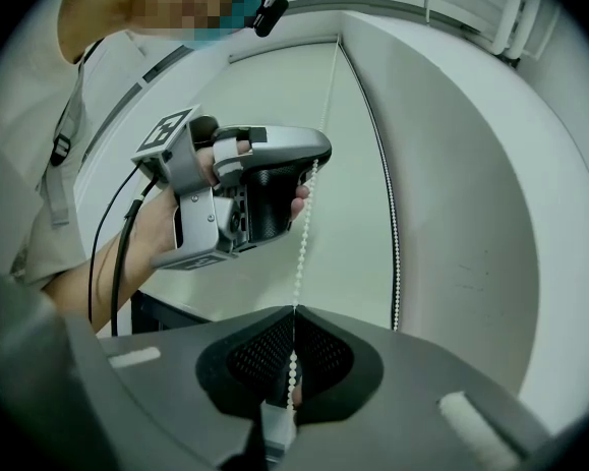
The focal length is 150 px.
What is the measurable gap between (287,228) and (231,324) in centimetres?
9.7

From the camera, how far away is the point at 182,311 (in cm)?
33.9

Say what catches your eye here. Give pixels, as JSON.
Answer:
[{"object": "bead chain", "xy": [304, 237]}]

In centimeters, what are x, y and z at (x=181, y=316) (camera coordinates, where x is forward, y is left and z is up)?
(33.7, 30.7, -22.1)

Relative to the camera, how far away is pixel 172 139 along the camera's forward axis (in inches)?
3.46

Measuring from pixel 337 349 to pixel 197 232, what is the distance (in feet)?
0.350

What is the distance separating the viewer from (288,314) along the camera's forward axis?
0.095 meters

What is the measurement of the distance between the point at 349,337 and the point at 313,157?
0.133 meters

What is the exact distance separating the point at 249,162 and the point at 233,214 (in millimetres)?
43

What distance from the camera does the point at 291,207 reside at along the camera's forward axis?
0.145 metres

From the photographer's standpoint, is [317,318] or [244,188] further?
[244,188]

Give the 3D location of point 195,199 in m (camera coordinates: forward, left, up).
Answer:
(0.095, 0.068, 0.024)

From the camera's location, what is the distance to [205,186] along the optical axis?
0.095 meters

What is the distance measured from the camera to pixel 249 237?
140 millimetres

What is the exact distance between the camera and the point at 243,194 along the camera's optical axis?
0.470ft

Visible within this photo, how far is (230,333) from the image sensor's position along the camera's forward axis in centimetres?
6.7

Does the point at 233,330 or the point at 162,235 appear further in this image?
the point at 162,235

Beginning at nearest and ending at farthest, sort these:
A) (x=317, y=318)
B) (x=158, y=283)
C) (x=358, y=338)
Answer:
(x=358, y=338), (x=317, y=318), (x=158, y=283)
